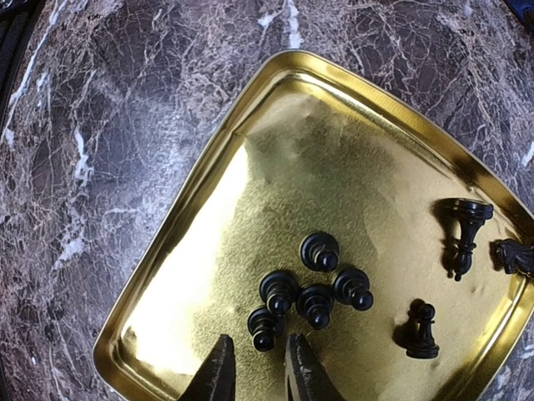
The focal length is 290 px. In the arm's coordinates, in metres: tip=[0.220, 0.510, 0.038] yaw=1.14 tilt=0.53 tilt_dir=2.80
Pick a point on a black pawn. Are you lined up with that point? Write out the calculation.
Black pawn: pixel (421, 347)
Where the gripper would land: (261, 339)
Error right in the image ≈ 0.069 m
Error up in the image ≈ -0.010 m
Image right, in the arm's axes = (cos(yaw), sin(yaw)) = (cos(1.14), sin(1.14)) = (0.418, 0.909)
Image up, in the arm's axes = (-sin(yaw), cos(yaw)) = (-0.909, 0.418)
Move = error right × image right + error up × image up = 0.069 × (0.418, 0.909) + (-0.010) × (-0.909, 0.418) = (0.038, 0.059) m
Goal = tip + move = (0.220, 0.510) + (0.038, 0.059) = (0.258, 0.569) m
Distance to move = √(0.038² + 0.059²) = 0.070 m
Lined up (within 0.02 m)? 0.070 ≥ 0.02, so no
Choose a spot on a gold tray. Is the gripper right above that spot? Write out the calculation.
Gold tray: pixel (314, 150)
Where the gripper would land: (261, 339)
Error right in the image ≈ 0.022 m
Error up in the image ≈ 0.075 m
Image right, in the arm's axes = (cos(yaw), sin(yaw)) = (cos(1.14), sin(1.14)) = (0.418, 0.909)
Image up, in the arm's axes = (-sin(yaw), cos(yaw)) = (-0.909, 0.418)
Move = error right × image right + error up × image up = 0.022 × (0.418, 0.909) + 0.075 × (-0.909, 0.418) = (-0.059, 0.051) m
Goal = tip + move = (0.220, 0.510) + (-0.059, 0.051) = (0.161, 0.561) m
Distance to move = √((-0.059)² + 0.051²) = 0.078 m
Lined up (within 0.02 m)? 0.078 ≥ 0.02, so no
